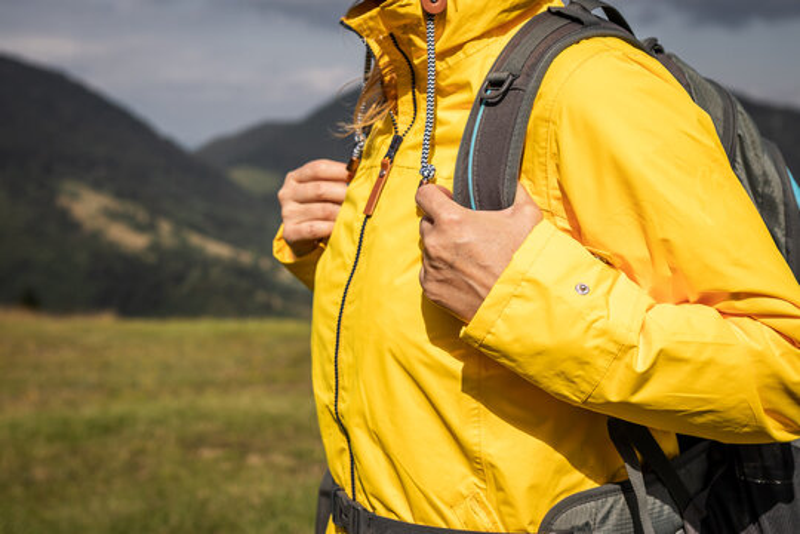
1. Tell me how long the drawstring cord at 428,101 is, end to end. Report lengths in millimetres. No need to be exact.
154 millimetres.
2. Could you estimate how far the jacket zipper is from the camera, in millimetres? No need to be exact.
I'd say 1061 millimetres.
